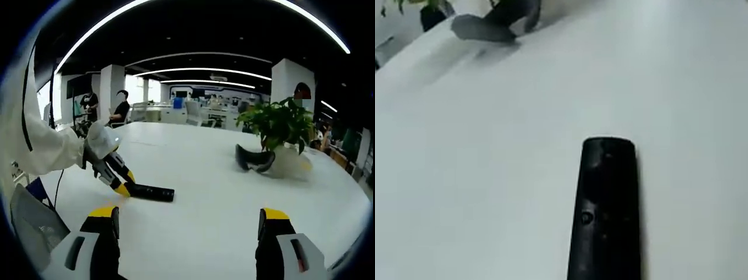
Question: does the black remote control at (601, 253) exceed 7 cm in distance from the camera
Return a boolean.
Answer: True

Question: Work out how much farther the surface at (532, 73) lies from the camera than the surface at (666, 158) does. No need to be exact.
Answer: 14 cm

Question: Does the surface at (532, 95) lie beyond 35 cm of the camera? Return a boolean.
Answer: False

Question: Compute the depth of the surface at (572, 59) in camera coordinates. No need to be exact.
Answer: 32 cm

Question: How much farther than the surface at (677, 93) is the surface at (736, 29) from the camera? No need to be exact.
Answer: 10 cm

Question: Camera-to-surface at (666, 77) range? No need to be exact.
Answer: 25 cm

